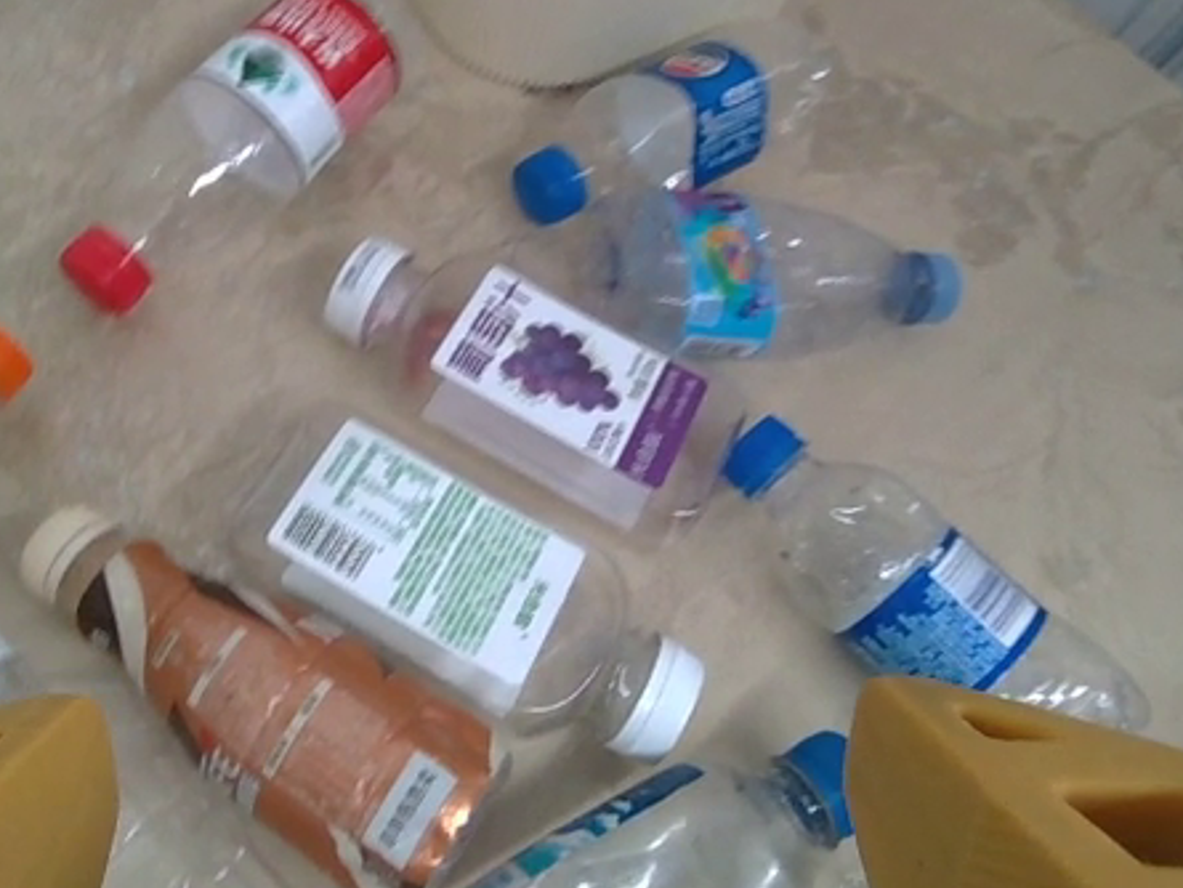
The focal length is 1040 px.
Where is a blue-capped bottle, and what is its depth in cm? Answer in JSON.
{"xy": [878, 570], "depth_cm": 35.2}
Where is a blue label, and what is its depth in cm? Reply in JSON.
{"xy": [961, 623], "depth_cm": 34.0}
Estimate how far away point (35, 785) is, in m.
0.080
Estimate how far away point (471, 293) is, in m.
0.386
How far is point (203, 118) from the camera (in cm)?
39.9
